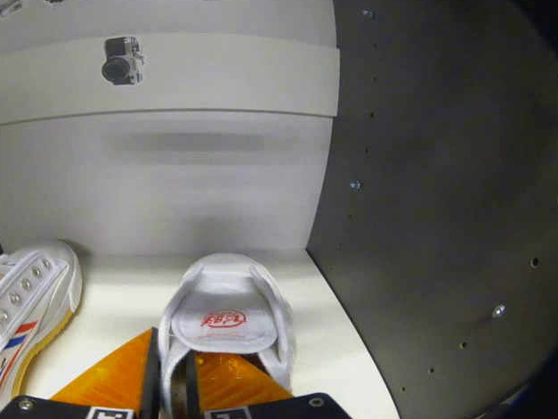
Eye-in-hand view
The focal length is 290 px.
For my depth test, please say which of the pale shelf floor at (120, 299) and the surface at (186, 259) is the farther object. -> My answer is the surface at (186, 259).
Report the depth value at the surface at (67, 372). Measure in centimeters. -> It's 12.6 cm away.
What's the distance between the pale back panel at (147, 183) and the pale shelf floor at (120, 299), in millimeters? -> My estimate is 116 mm.
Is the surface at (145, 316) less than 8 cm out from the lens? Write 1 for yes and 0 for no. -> 0
